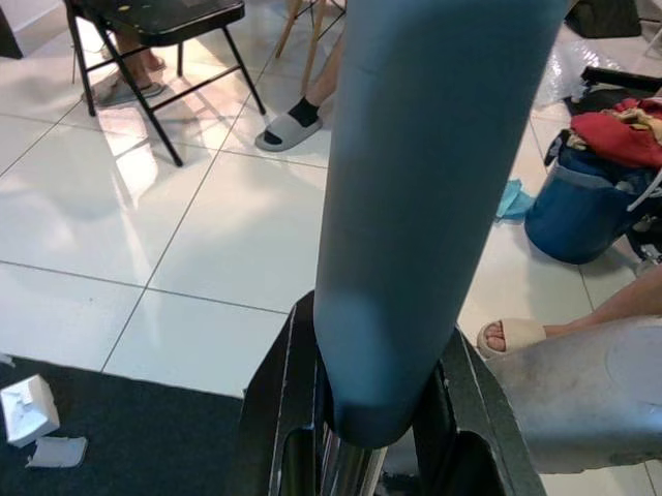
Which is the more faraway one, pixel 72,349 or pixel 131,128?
Pixel 131,128
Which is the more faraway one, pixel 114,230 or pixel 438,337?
Pixel 114,230
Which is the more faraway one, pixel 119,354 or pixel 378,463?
Pixel 119,354
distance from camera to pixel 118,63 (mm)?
Around 1019 mm
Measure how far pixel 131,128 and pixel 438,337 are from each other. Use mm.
Around 1430 mm
